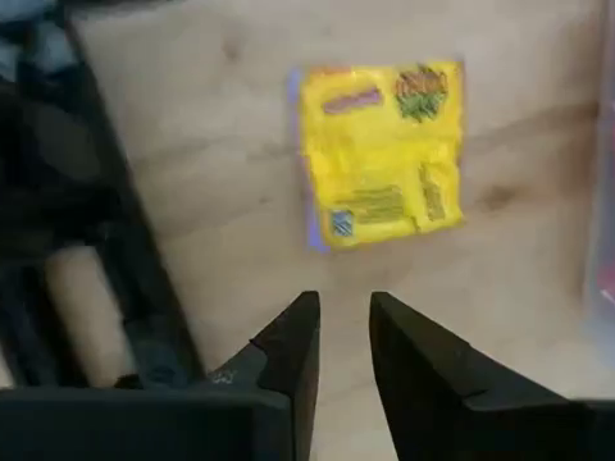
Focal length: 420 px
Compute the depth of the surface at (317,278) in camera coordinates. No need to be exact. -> About 20 cm from the camera.
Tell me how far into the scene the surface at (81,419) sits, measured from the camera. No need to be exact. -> Close to 4 cm.
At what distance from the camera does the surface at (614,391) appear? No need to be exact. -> The depth is 22 cm.
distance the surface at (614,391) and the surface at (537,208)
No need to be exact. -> 11 cm
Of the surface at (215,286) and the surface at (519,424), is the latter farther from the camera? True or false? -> false
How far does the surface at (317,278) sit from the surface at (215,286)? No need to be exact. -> Just about 5 cm.
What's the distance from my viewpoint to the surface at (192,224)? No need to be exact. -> Roughly 19 cm.
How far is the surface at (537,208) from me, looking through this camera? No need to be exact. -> It's 20 cm away.
